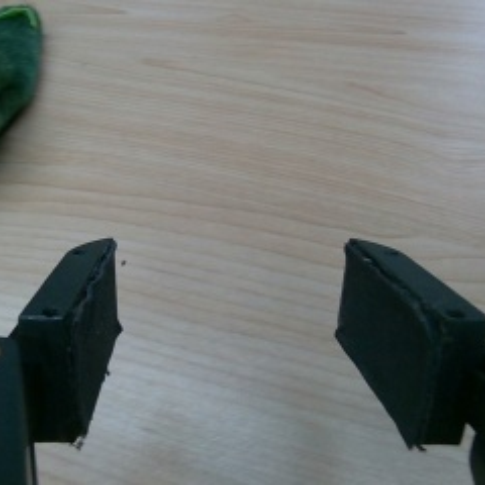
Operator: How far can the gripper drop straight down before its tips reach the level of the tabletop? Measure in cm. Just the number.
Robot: 4.4
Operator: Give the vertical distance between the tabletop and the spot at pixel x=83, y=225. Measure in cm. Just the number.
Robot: 0.0
